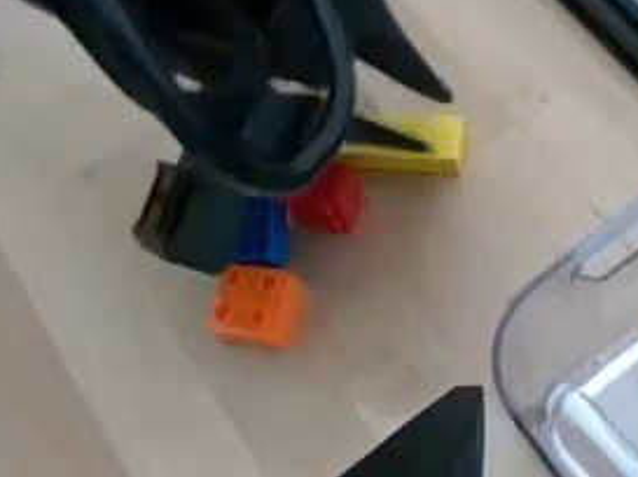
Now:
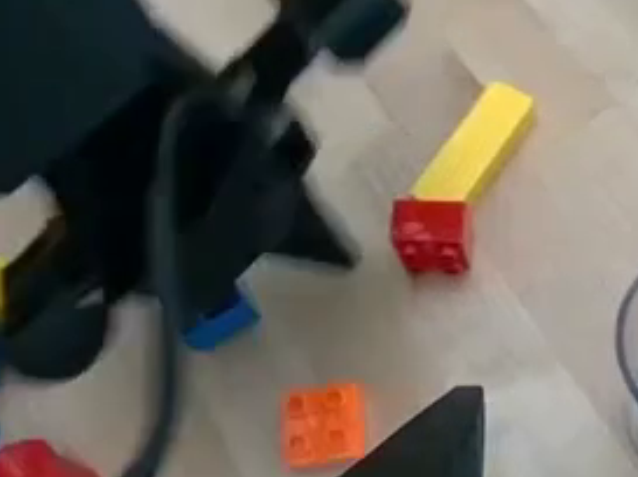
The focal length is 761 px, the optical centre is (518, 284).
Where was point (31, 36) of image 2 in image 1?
moved
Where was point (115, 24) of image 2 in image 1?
moved
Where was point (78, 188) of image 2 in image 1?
moved
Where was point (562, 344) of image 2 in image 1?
[471, 367]
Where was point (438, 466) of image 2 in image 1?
on the gripper
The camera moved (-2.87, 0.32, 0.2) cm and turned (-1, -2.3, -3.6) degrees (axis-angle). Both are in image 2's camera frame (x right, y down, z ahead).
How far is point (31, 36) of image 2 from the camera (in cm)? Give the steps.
Same point in image 1: it moved, so can't triangulate
Depth by eye ≈ 14.5 cm
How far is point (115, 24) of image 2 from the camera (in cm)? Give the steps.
Same point in image 1: it moved, so can't triangulate
Depth by eye ≈ 15.7 cm
